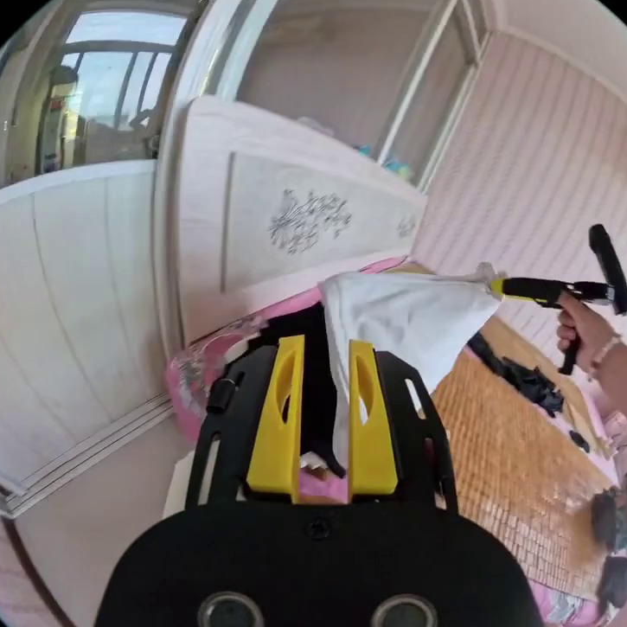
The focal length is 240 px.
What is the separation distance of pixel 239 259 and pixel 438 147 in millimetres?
1862

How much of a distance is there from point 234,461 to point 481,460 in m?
0.664

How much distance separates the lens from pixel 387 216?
1.125m

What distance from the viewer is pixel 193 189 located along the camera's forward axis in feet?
1.210

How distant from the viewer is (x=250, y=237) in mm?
522

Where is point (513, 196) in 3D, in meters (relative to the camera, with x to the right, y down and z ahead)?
(1.444, -0.908, 1.312)

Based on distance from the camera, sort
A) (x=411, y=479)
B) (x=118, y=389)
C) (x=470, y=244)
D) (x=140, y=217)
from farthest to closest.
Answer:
(x=470, y=244)
(x=118, y=389)
(x=140, y=217)
(x=411, y=479)

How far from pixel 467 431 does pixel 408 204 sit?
1270 mm

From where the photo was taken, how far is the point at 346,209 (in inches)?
31.14

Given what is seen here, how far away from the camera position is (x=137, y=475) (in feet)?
1.816

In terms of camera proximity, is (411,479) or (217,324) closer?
(411,479)

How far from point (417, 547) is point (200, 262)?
506 mm

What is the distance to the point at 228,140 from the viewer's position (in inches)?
14.54

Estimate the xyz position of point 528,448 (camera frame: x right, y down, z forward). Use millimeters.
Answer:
(693, 418, 508)

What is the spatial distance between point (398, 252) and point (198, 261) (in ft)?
4.788

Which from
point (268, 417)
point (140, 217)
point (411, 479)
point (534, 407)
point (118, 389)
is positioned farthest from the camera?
point (534, 407)

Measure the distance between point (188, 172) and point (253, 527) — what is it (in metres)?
0.464

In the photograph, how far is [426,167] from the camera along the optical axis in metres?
1.573

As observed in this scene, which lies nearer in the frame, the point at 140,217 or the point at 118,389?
the point at 140,217

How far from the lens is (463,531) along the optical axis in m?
0.036

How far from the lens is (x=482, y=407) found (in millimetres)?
611

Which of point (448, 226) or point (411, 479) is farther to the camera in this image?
point (448, 226)

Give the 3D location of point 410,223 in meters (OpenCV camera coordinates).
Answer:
(0.648, -0.623, 1.525)
